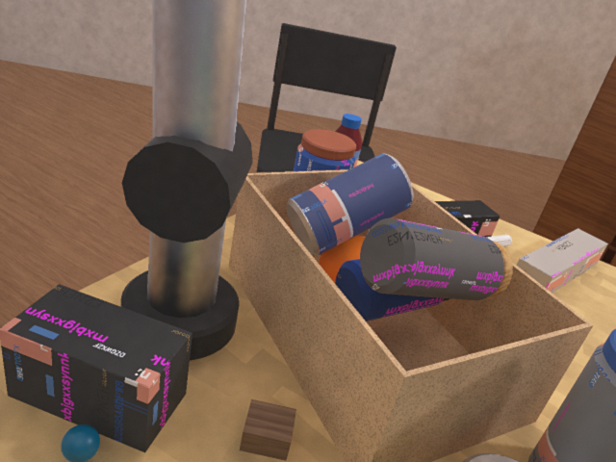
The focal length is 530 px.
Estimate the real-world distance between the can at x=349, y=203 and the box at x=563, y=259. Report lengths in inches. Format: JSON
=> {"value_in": 14}
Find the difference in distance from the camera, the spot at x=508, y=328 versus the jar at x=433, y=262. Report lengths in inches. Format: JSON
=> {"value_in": 4}
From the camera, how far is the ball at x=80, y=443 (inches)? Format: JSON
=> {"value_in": 15}
